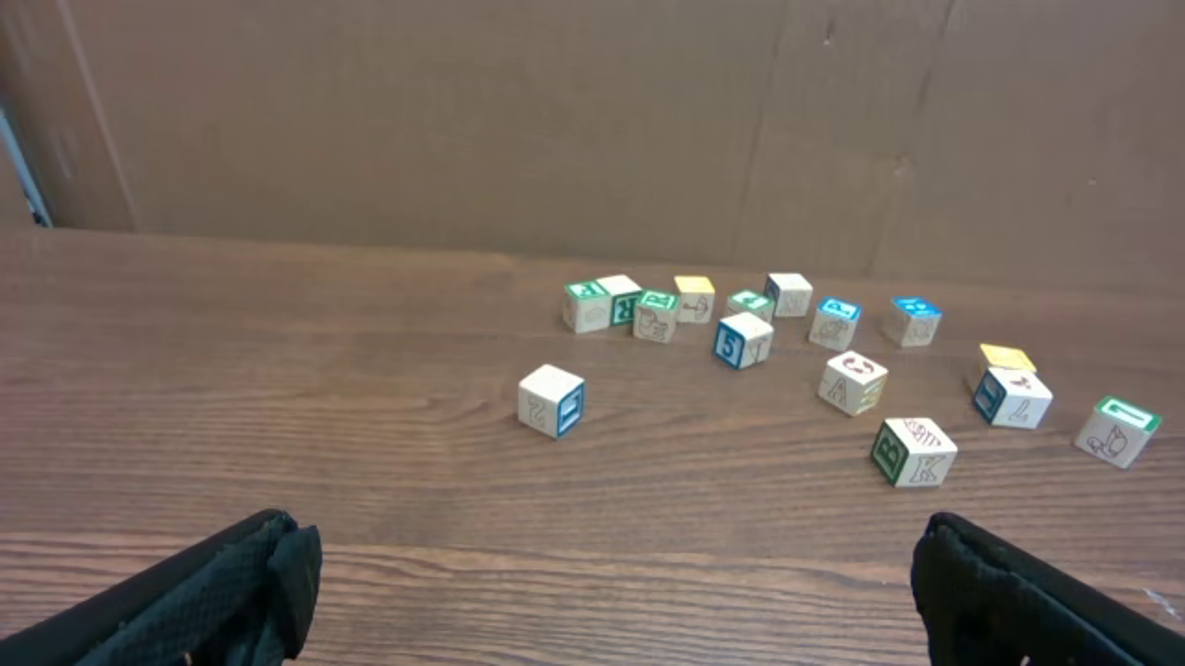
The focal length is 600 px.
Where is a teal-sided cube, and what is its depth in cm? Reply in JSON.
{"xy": [623, 289], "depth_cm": 48.9}
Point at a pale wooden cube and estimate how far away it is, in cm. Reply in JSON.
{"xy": [915, 452], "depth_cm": 34.1}
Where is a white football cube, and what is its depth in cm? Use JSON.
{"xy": [787, 287], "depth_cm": 51.9}
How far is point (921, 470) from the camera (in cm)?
35.0
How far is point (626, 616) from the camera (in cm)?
27.1
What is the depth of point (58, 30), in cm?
53.5
